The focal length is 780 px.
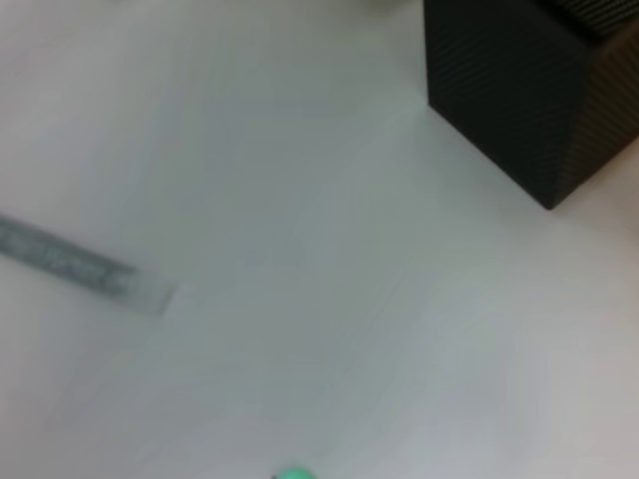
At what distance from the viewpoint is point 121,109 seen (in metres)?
0.359

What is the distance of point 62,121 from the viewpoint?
36.2 centimetres

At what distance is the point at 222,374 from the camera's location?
0.305 m

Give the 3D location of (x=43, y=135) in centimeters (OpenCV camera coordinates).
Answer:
(-12.4, -4.7, 36.1)

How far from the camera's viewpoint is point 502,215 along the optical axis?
312 millimetres

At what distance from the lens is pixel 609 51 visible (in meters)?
0.217

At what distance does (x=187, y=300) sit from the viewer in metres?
0.319

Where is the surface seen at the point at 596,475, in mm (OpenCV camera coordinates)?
(96, 82, 270)

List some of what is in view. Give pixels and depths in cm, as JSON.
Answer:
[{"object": "pen holder", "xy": [563, 65], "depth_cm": 22.6}, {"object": "glue stick", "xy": [46, 253], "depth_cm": 32.9}]

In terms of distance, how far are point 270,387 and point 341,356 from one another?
1.17 inches

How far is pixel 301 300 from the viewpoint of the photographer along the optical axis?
311 mm

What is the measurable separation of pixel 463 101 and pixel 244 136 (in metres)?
0.098

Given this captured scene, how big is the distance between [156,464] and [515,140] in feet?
0.589

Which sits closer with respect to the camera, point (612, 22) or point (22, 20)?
point (612, 22)

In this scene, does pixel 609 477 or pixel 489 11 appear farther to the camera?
pixel 609 477

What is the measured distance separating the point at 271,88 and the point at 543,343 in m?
0.161

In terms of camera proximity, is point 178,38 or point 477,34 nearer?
point 477,34

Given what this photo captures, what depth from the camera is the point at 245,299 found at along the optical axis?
31.5 cm
